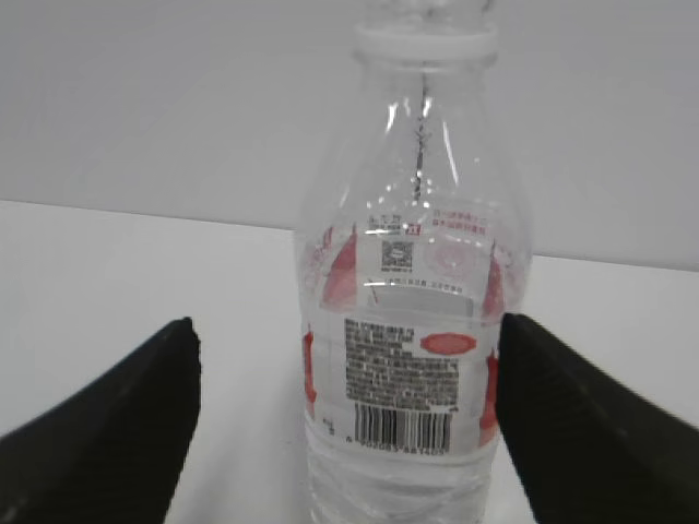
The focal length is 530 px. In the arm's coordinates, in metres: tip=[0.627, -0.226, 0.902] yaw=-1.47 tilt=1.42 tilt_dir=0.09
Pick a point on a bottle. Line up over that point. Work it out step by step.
Bottle: pixel (415, 317)
Spot straight below the gripper: below the image
Gap right in the image: about 0.018 m
Gap up in the image: about 0.015 m
Image right, in the arm's axes = (cos(yaw), sin(yaw)) = (cos(-1.47), sin(-1.47)) = (0.101, -0.995)
Image up, in the arm's axes = (-sin(yaw), cos(yaw)) = (0.995, 0.101)
Move = gap right * image right + gap up * image up = 0.018 * (0.101, -0.995) + 0.015 * (0.995, 0.101) = (0.017, -0.016) m
Goal = tip + move = (0.627, -0.226) + (0.017, -0.016) = (0.644, -0.242) m
Length of the move = sqrt(0.017^2 + (-0.016)^2) = 0.023 m
Lined up before moving (within 0.02 m)? 0.023 >= 0.02, so no
